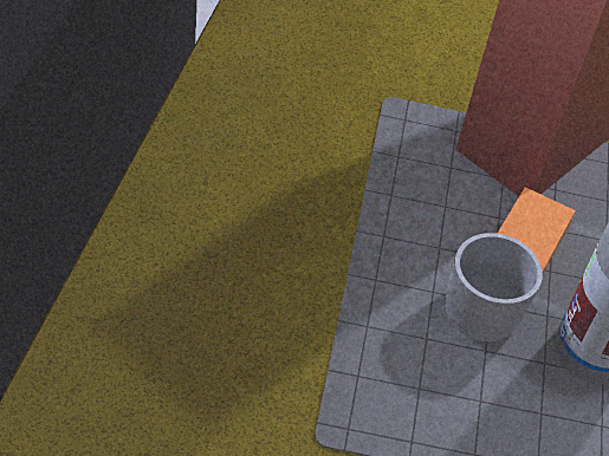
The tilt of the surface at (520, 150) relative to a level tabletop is 90°.
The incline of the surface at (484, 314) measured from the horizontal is 87°.
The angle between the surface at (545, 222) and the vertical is 90°.
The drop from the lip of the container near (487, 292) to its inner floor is 0.04 m.
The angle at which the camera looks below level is 49°.
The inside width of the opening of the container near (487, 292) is 0.05 m.
